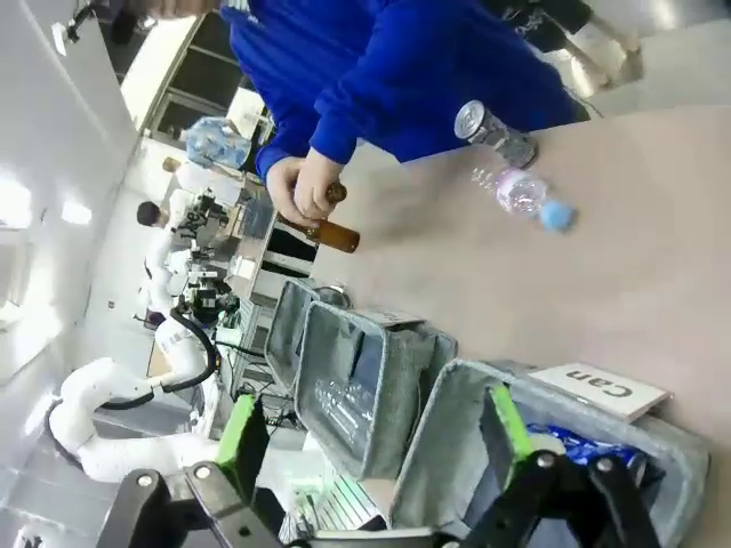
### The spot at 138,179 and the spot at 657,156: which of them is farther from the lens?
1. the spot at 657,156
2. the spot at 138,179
2

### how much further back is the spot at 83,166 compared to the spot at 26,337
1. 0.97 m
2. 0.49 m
2

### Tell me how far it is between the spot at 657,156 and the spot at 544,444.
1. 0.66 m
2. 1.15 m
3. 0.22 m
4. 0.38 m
4

